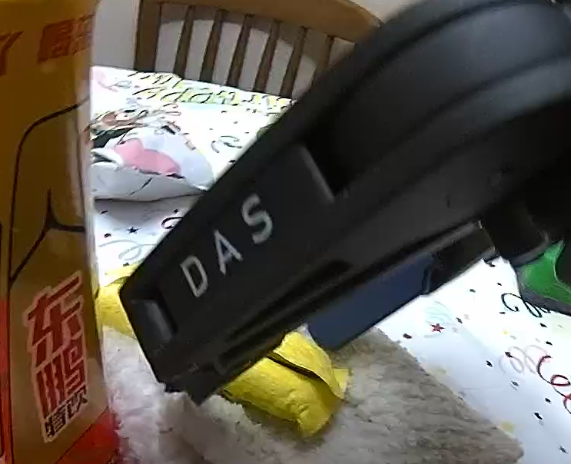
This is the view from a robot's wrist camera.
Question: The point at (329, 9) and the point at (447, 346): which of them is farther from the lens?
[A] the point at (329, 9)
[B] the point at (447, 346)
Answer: [A]

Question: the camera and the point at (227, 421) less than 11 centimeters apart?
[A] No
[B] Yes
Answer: [A]

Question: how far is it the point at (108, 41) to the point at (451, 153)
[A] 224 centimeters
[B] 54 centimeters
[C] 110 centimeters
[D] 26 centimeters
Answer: [C]

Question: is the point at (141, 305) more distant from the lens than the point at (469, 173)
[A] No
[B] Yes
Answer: [B]

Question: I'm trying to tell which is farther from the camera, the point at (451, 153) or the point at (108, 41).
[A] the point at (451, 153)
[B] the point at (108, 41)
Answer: [B]

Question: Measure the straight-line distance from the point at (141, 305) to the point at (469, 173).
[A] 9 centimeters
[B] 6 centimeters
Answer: [B]

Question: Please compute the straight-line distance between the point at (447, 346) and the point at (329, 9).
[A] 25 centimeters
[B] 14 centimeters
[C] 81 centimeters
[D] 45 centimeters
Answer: [C]

